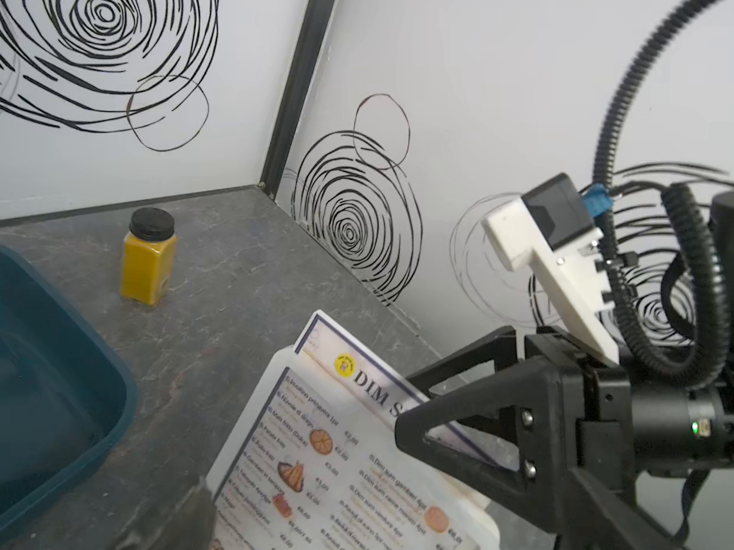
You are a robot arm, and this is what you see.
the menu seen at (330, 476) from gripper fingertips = 17.0 centimeters
